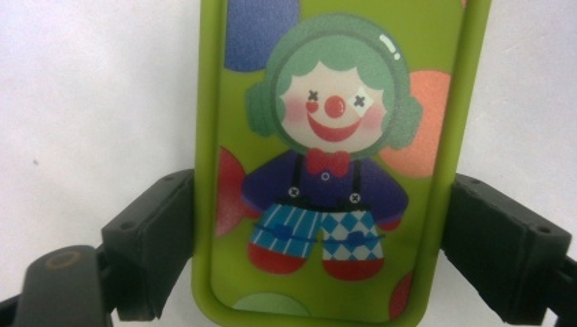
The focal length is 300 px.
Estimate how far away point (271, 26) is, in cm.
7.2
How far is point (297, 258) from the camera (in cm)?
8.3
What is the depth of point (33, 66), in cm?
9.5
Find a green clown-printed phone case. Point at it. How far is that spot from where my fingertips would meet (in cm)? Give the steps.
Where the fingertips would meet: pixel (311, 180), depth ≈ 11.2 cm
Green clown-printed phone case: pixel (338, 78), depth ≈ 7.4 cm
Ahead = object depth - fingertip depth = 7.4 - 11.2 = -3.8 cm
Right of the fingertips ≈ 0.4 cm
Down from the fingertips ≈ -2.8 cm
Distance = sqrt(ahead^2 + right^2 + down^2) = sqrt((-3.8)^2 + 0.4^2 + (-2.8)^2) = 4.7 cm
